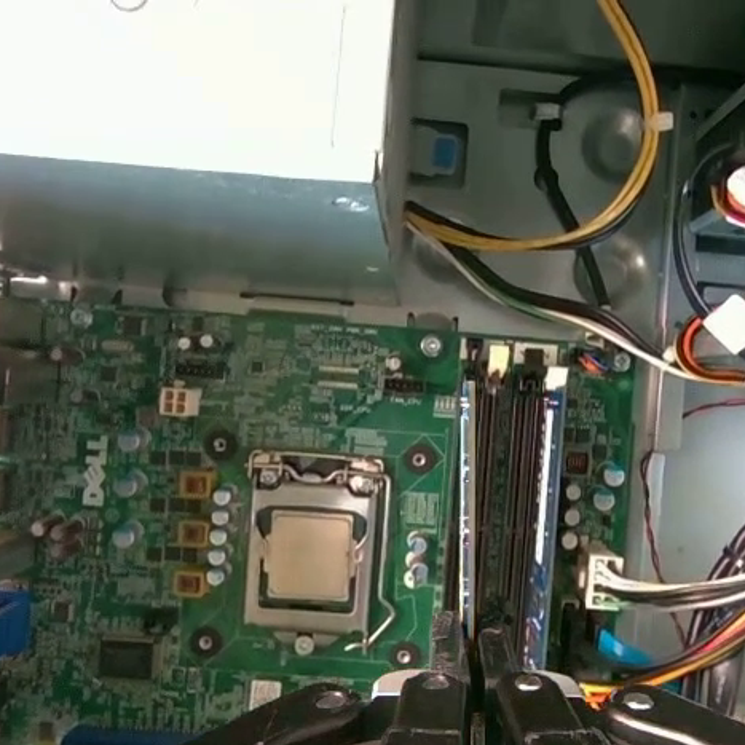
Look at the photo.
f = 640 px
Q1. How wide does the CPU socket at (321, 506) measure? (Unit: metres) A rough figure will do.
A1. About 0.05m

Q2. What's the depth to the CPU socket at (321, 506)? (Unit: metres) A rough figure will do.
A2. About 0.24m

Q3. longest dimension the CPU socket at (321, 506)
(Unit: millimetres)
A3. About 72mm

